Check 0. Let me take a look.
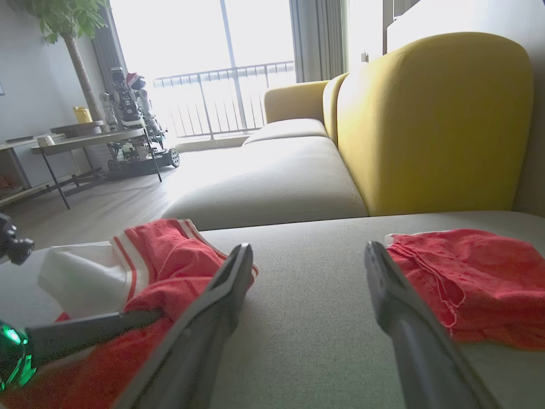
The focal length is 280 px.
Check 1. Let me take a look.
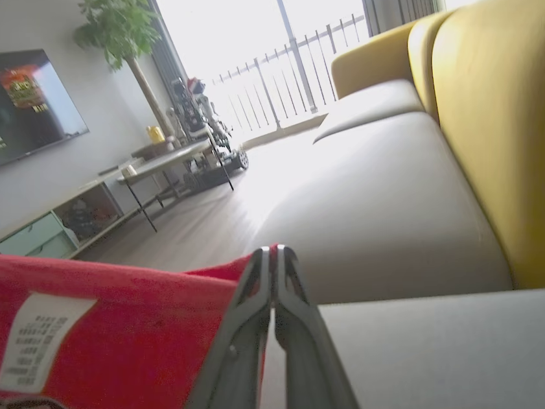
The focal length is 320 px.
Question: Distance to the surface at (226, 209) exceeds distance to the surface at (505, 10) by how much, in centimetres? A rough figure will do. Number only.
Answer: 178

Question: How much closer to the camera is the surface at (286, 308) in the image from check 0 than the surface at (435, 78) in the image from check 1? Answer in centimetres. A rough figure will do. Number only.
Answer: 109

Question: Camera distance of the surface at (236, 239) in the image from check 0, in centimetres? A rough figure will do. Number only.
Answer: 49

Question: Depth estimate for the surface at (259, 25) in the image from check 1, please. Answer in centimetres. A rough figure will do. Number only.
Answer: 378

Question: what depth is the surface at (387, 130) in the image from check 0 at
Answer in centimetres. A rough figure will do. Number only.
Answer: 60

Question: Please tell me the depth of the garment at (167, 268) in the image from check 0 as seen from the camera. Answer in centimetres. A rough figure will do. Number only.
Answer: 26

